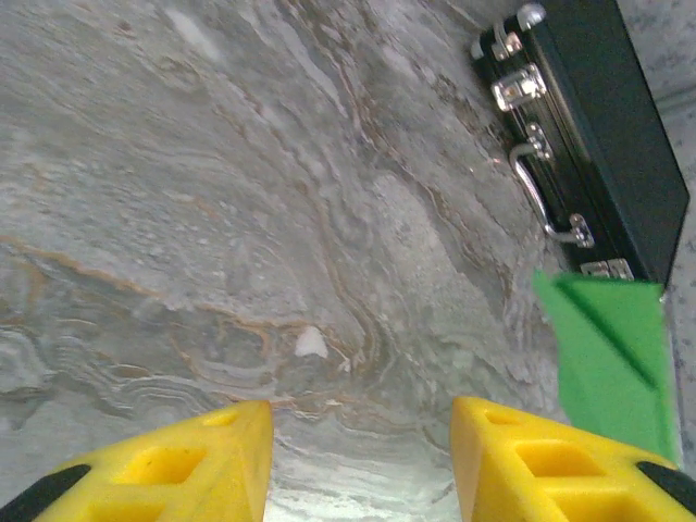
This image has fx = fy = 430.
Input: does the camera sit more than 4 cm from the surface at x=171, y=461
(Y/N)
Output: Y.
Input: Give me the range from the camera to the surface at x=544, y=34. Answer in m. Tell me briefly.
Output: The surface at x=544, y=34 lies at roughly 0.328 m from the camera.
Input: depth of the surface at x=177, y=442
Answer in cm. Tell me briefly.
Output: From the viewpoint of this photo, the surface at x=177, y=442 is 7.2 cm away.
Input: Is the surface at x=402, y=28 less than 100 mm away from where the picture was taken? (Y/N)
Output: N.
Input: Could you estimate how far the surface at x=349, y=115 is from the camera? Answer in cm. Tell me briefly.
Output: The surface at x=349, y=115 has a depth from the camera of 28.5 cm.
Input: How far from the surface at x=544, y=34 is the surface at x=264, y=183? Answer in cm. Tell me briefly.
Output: Going straight from the surface at x=264, y=183 to the surface at x=544, y=34 covers 25.4 cm.
